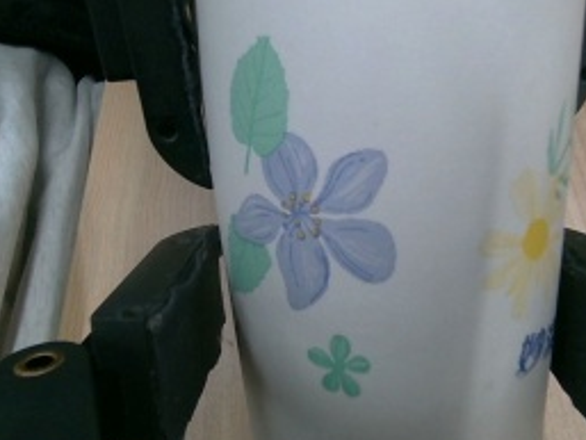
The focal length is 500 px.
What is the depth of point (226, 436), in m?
0.149
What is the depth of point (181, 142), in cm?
9.6
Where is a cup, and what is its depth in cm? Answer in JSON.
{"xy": [391, 67], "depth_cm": 5.4}
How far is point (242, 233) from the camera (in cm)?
6.7
